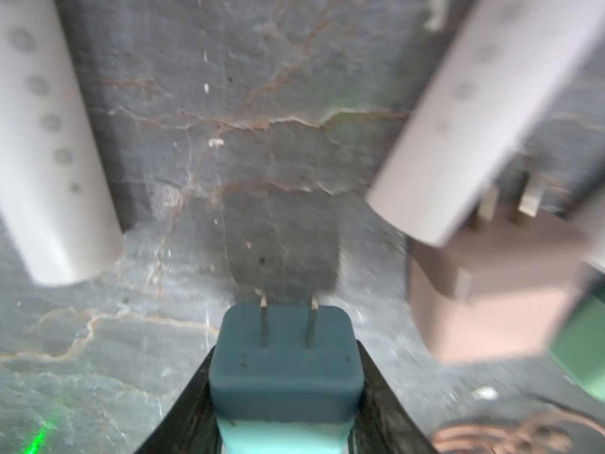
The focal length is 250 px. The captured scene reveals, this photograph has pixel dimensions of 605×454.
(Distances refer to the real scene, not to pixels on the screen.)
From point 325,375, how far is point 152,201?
7.6cm

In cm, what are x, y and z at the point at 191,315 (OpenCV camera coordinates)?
(-4.9, 3.6, 11.1)

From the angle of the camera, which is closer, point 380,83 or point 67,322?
point 380,83

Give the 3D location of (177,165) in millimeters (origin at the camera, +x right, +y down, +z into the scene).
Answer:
(-41, -19, 80)

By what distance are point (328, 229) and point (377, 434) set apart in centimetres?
5.8

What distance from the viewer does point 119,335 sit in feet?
0.371

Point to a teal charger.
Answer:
(284, 342)

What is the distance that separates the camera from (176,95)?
71 mm

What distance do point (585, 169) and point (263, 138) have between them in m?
0.111

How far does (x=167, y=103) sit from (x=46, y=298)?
0.315ft

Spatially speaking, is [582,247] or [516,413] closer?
[582,247]

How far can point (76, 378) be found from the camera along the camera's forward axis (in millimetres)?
125

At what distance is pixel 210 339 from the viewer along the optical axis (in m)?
0.119

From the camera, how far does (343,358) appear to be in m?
0.076

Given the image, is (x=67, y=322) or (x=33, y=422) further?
(x=33, y=422)

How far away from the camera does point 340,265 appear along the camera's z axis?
10.4 cm

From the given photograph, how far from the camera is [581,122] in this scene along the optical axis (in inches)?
3.36

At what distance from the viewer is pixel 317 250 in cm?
10.0
